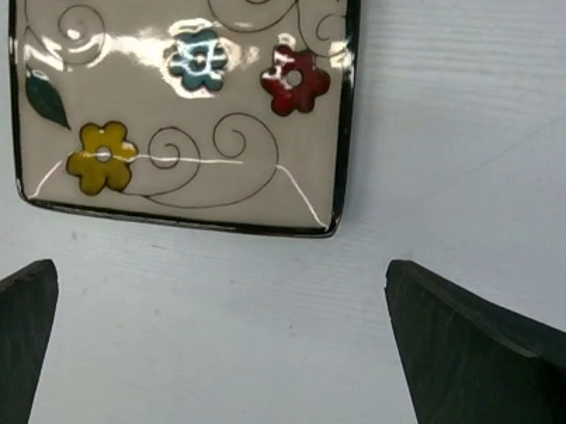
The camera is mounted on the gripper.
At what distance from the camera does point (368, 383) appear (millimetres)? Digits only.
330

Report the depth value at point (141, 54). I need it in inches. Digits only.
12.4

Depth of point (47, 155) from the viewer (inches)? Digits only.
13.3

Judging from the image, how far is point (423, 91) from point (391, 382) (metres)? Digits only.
0.164

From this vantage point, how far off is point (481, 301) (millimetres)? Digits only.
117

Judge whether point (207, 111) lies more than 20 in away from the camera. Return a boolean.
False

